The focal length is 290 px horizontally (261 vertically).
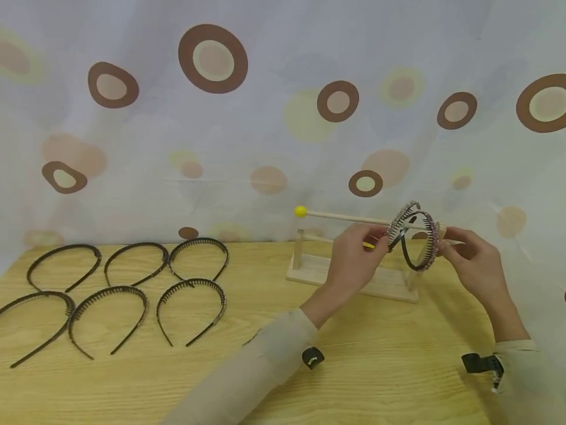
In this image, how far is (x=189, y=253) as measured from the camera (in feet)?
2.221

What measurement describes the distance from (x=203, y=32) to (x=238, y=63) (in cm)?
6.2

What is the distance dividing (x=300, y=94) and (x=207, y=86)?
0.494 ft

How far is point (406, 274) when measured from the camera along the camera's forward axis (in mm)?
615

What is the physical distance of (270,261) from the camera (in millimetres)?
671

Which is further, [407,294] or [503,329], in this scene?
[407,294]

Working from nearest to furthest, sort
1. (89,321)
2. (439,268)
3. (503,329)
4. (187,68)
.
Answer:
(503,329), (187,68), (89,321), (439,268)

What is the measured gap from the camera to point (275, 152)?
56.1cm

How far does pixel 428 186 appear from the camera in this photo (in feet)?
2.054

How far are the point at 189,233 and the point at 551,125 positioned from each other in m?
0.750

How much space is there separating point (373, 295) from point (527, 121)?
1.502 ft

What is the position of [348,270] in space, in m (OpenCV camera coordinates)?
(0.094, 0.092, 0.414)

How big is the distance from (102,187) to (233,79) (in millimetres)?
351

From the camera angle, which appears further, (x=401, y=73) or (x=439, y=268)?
(x=439, y=268)

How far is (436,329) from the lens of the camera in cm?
52.1

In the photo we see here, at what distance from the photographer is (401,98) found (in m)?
0.498

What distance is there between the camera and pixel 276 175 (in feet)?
1.952

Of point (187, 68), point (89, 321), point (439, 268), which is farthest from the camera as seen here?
point (439, 268)

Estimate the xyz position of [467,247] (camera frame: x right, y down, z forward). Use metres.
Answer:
(0.316, 0.067, 0.470)

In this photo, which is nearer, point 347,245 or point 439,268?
point 347,245

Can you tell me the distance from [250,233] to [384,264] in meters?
0.321

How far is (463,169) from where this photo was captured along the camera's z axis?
59.6 centimetres

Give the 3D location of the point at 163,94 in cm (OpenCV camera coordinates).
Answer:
(-19.0, -21.0, 49.3)
